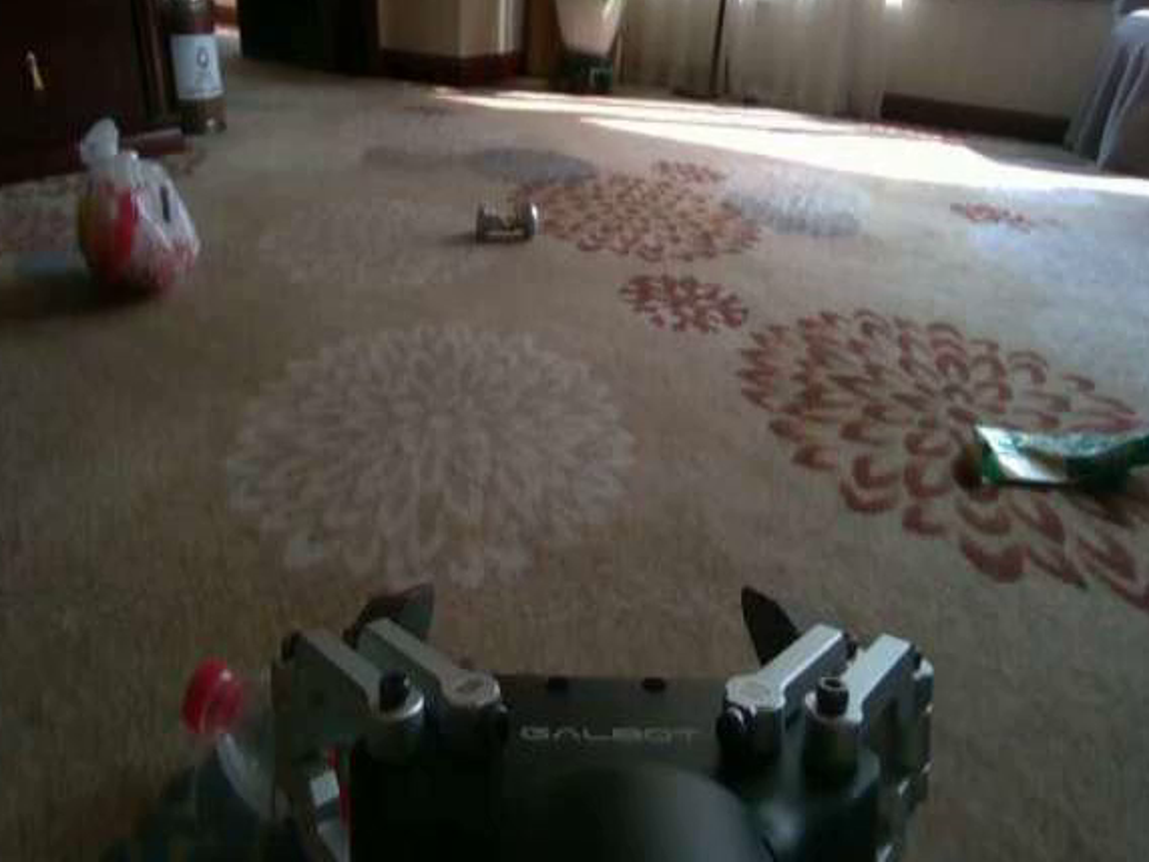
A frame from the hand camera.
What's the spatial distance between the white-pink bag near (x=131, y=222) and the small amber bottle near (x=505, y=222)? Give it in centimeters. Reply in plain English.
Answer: Going straight from the white-pink bag near (x=131, y=222) to the small amber bottle near (x=505, y=222) covers 60.1 cm.
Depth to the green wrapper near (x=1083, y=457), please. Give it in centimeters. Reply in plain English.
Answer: The range from the camera to the green wrapper near (x=1083, y=457) is 71.1 cm.
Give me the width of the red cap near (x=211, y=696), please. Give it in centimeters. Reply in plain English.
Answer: The span of the red cap near (x=211, y=696) from edge to edge is 3.6 cm.
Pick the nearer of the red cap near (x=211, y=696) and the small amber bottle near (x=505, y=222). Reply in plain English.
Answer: Of the red cap near (x=211, y=696) and the small amber bottle near (x=505, y=222), the camera is closer to the red cap.
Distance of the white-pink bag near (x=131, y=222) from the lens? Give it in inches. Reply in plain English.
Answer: The white-pink bag near (x=131, y=222) sits 34.0 in from the camera.
